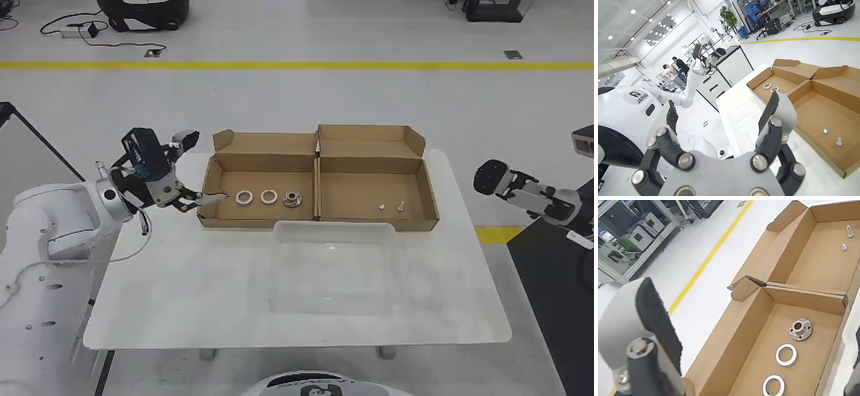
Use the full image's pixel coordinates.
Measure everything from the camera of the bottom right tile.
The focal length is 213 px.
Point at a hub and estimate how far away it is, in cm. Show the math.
Position in the image: (799, 329)
Endpoints: (789, 329), (812, 329)
Apparent size = 812 - 789 = 23 px
Actual size ~ 5.3 cm
Depth = focal length * actual size / apparent size = 213 * 5.3 / 23 = 49.1 cm
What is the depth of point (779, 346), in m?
0.493
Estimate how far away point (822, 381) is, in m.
0.384
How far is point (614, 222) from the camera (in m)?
2.976
